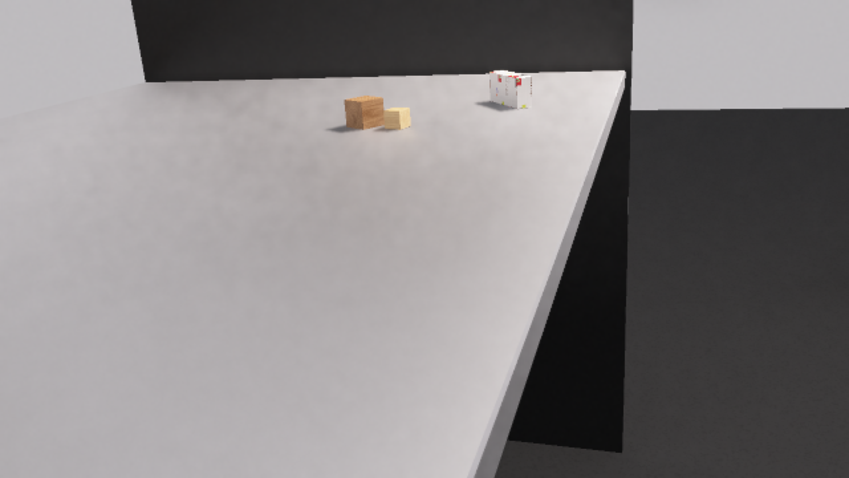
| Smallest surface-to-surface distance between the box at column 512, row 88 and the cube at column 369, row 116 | 189 mm |
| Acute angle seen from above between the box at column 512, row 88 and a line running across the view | 68° |
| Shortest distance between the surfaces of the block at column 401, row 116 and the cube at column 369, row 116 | 16 mm |
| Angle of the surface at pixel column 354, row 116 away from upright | 0° |
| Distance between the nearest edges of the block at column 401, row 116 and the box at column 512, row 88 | 165 mm |
